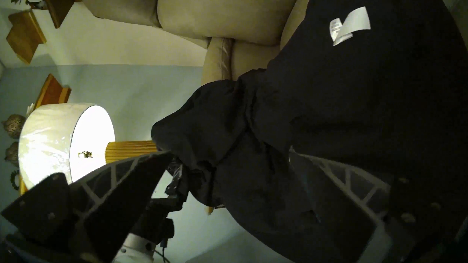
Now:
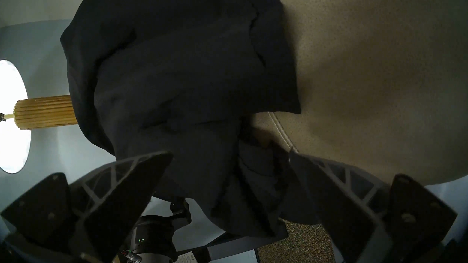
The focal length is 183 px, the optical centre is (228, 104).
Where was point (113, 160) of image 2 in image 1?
hidden
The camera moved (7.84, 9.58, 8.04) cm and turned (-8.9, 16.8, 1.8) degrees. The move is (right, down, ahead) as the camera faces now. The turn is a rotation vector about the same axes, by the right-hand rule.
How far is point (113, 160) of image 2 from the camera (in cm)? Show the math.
Same point in image 1: hidden, so can't triangulate
Depth by eye ~ 94.4 cm
